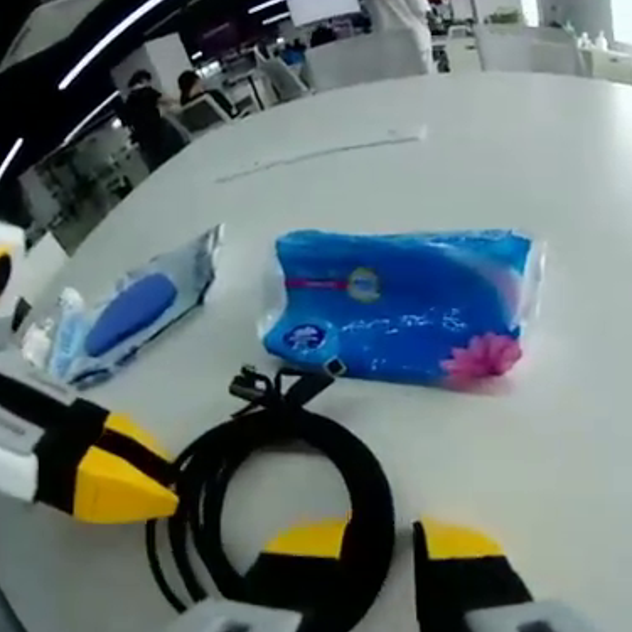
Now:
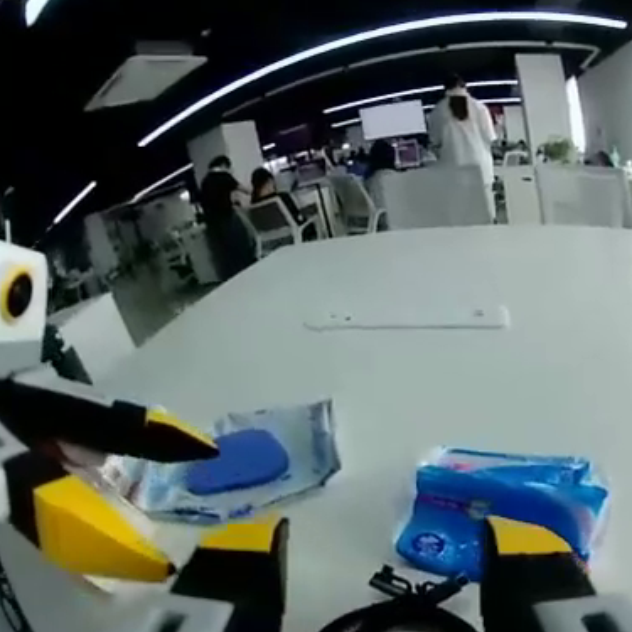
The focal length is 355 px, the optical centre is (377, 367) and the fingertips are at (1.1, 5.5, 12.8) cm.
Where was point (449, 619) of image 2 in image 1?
[321, 426]
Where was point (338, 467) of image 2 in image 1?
[212, 277]
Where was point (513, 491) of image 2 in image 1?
[406, 253]
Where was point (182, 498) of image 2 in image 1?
[82, 363]
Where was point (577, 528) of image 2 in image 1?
[498, 298]
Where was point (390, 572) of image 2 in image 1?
[251, 372]
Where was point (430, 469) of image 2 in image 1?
[295, 237]
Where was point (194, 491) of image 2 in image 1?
[93, 353]
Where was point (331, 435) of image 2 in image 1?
[210, 252]
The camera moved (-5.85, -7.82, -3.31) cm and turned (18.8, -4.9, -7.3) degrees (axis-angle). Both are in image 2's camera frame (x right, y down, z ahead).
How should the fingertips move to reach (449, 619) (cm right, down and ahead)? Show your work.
Same point in image 1: (321, 426)
Lens distortion: too large to triangulate
Depth ≈ 16.2 cm
Right of the camera ≈ 4.1 cm
Down from the camera ≈ 14.4 cm
Offset = (right, down, depth) − fingertips = (4.1, 14.4, 16.2) − (1.1, 5.5, 12.8) = (3.0, 8.9, 3.4) cm
Would closing now pinch that exact spot? no
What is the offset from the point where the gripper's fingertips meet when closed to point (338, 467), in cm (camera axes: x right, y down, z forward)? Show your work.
Same point in image 1: (212, 277)
Lens distortion: too large to triangulate
Depth ≈ 27.0 cm
Right of the camera ≈ -3.1 cm
Down from the camera ≈ 7.9 cm
Offset = (right, down, depth) − fingertips = (-3.1, 7.9, 27.0) − (1.1, 5.5, 12.8) = (-4.2, 2.4, 14.2) cm
Would closing now pinch that exact spot? no
